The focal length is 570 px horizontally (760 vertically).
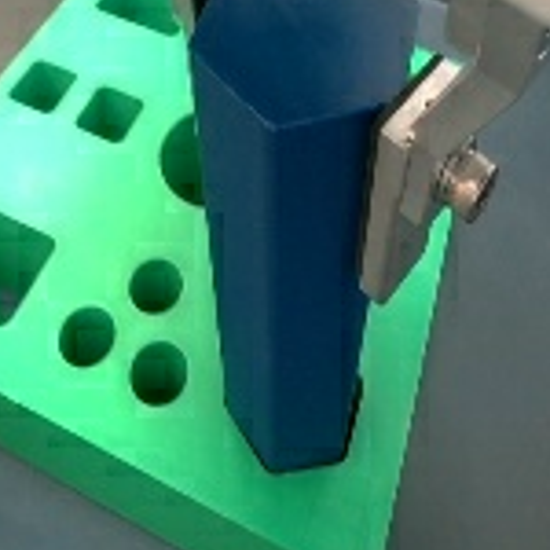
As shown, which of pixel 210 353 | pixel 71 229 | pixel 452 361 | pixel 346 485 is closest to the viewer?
pixel 346 485

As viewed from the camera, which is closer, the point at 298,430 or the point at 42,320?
the point at 298,430

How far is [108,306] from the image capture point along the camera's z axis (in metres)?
0.230

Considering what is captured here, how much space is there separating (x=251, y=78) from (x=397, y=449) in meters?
0.130

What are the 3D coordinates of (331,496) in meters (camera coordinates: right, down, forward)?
(0.020, 0.058, 0.198)

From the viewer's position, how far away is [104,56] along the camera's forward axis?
1.002 ft

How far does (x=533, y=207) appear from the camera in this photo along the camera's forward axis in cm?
34.5

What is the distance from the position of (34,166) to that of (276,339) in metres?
0.167

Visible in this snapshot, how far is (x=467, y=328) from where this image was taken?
299 millimetres

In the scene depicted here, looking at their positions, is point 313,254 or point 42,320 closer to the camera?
point 313,254

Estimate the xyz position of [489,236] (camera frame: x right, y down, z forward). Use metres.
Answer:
(0.124, -0.017, 0.331)

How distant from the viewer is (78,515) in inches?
9.38

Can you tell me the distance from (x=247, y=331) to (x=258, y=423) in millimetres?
33

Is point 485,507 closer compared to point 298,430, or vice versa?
point 298,430

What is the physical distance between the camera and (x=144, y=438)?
20.4cm

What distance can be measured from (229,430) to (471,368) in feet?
0.461

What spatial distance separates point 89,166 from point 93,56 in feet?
0.207

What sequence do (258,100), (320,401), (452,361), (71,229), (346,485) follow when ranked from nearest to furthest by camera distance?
(258,100) → (320,401) → (346,485) → (71,229) → (452,361)

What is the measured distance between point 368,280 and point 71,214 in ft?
0.537

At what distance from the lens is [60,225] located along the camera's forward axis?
0.248 meters

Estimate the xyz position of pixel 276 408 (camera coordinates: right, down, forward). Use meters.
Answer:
(0.001, 0.030, 0.170)

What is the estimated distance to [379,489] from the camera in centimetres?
20.0

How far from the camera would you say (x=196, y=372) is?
0.218 m
